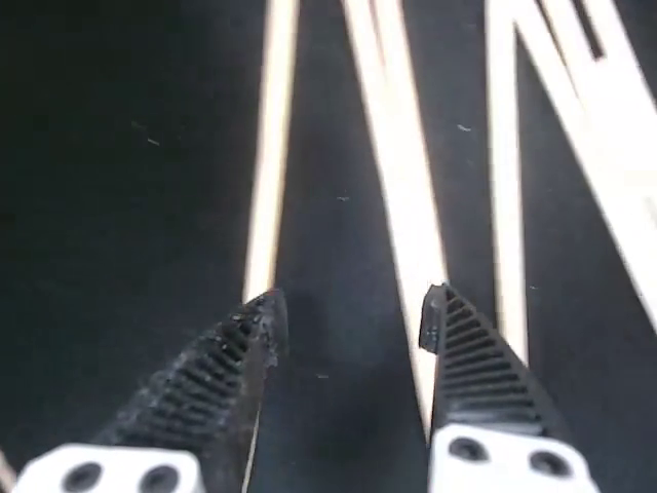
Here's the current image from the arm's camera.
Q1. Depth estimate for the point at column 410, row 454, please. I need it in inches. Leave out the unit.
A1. 6.0

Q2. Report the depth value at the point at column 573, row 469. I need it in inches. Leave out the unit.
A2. 2.7

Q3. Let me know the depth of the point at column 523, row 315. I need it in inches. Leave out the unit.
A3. 5.7

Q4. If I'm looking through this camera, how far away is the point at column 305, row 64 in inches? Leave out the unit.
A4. 5.1

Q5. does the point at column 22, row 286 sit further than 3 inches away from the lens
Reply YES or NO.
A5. YES

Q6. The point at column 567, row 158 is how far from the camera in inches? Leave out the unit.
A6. 5.4

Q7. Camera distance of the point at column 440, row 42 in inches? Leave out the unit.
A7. 5.1

